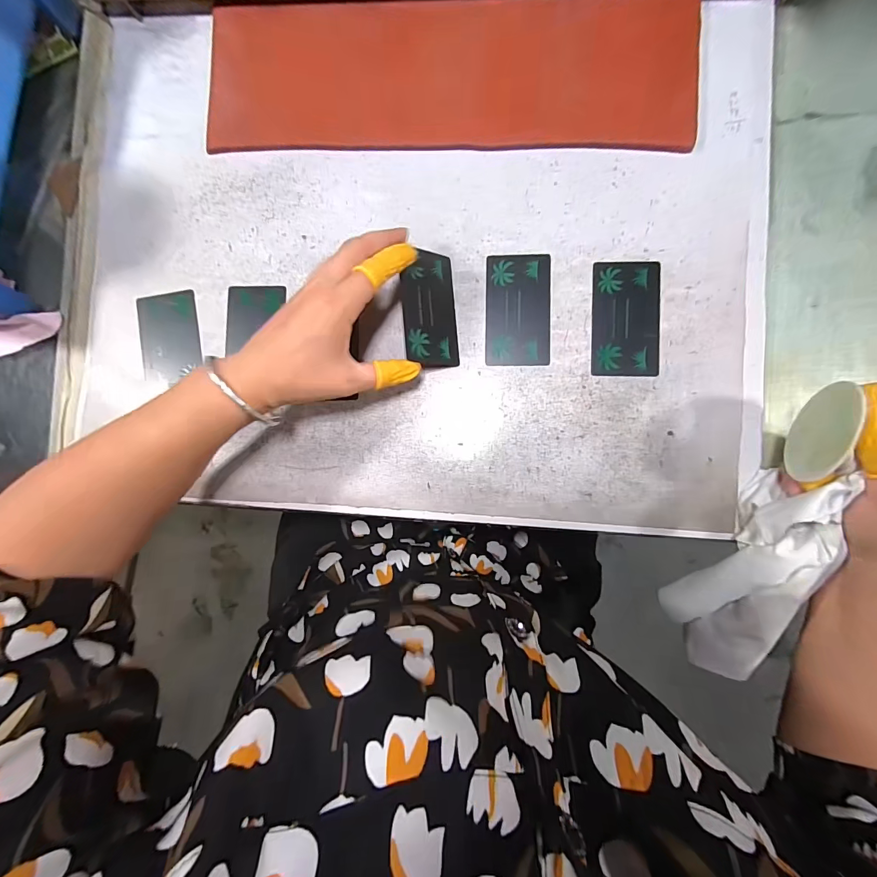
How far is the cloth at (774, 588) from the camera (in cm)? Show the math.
Opposite edges: (854, 471), (692, 664)
Actual span ≈ 18.1 cm
Span in pixels = √((854 − 692)² + (664 − 471)²) = 252 px
Focal length ≈ 400 px
Distance from the camera = focal length × actual span / span in pixels = 400 × 18.1 / 252 = 28.7 cm
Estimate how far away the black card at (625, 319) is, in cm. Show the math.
Opposite edges: (626, 262), (625, 376)
Actual span ≈ 8.6 cm
Span in pixels = √((626 − 625)² + (376 − 262)²) = 114 px
Distance from the camera = focal length × actual span / span in pixels = 400 × 8.6 / 114 = 30.2 cm
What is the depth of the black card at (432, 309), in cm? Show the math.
Opposite edges: (421, 249), (432, 368)
Actual span ≈ 8.9 cm
Span in pixels = √((432 − 421)² + (368 − 249)²) = 120 px
Distance from the camera = focal length × actual span / span in pixels = 400 × 8.9 / 120 = 29.7 cm
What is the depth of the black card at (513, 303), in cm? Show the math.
Opposite edges: (518, 255), (517, 366)
Actual span ≈ 8.6 cm
Span in pixels = √((518 − 517)² + (366 − 255)²) = 111 px
Distance from the camera = focal length × actual span / span in pixels = 400 × 8.6 / 111 = 31.0 cm
